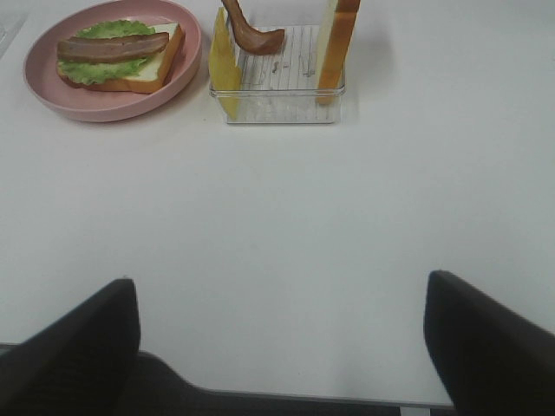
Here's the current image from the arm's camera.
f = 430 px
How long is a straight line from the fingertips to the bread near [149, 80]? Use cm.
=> About 40.4 cm
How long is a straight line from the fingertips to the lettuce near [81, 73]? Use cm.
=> About 44.9 cm
